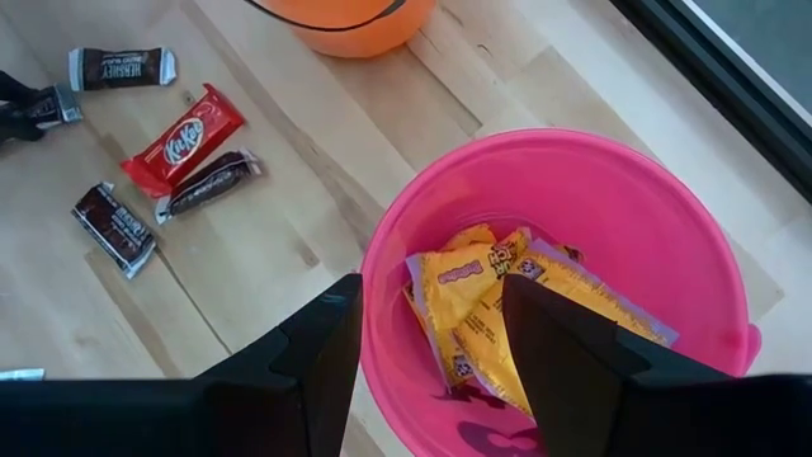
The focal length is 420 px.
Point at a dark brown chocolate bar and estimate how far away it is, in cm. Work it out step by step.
Location: (119, 232)
Opposite edges: (86, 193), (145, 261)
Span in pixels = √((145 - 86)² + (261 - 193)²) = 90 px
Real span ≈ 6.5 cm
Depth = focal length · real span / span in pixels = 420 · 6.5 / 90 = 30.3 cm
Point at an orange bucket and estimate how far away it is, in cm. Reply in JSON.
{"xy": [345, 27], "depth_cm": 20.6}
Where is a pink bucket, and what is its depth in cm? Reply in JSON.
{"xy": [560, 182], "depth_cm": 19.3}
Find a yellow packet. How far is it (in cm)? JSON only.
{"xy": [458, 273], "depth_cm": 22.0}
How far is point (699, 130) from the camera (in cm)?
27.5
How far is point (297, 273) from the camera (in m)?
0.281
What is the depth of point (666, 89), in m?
0.279
